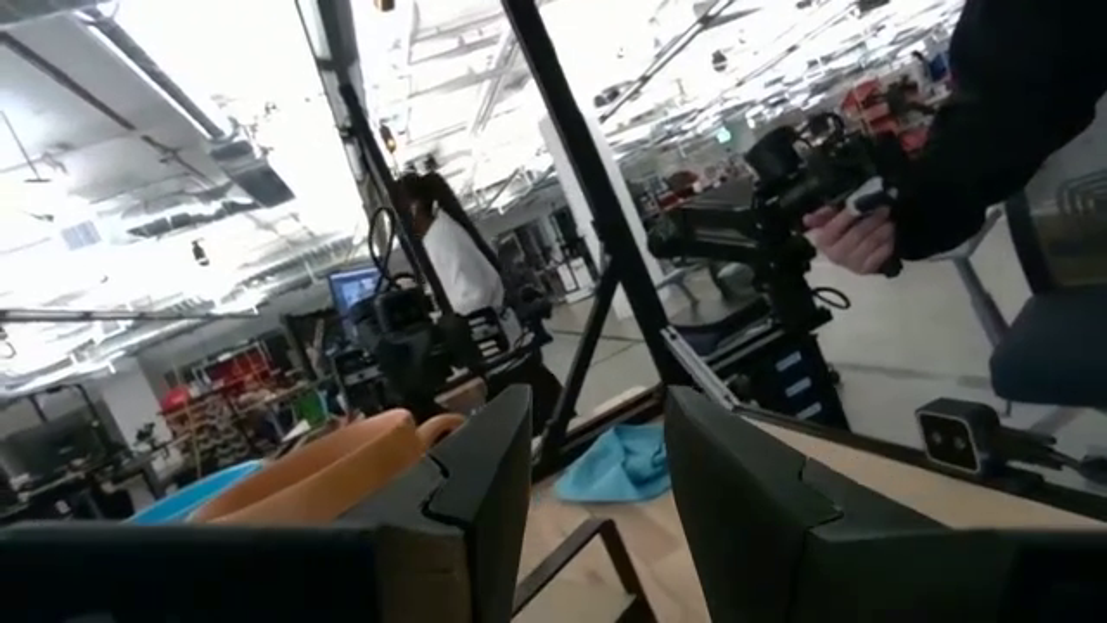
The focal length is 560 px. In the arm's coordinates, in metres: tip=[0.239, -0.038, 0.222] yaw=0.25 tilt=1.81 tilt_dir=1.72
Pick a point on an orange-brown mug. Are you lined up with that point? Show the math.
Orange-brown mug: pixel (324, 476)
Going straight down, the gripper lands: below the image
Error right in the image ≈ -0.097 m
Error up in the image ≈ 0.072 m
Image right, in the arm's axes = (cos(yaw), sin(yaw)) = (cos(0.25), sin(0.25)) = (0.969, 0.247)
Image up, in the arm's axes = (-sin(yaw), cos(yaw)) = (-0.247, 0.969)
Move = error right · image right + error up · image up = -0.097 · (0.969, 0.247) + 0.072 · (-0.247, 0.969) = (-0.112, 0.046) m
Goal = tip + move = (0.239, -0.038) + (-0.112, 0.046) = (0.127, 0.008) m
Distance to move = √((-0.112)² + 0.046²) = 0.121 m
Lined up (within 0.02 m)? 0.121 ≥ 0.02, so no
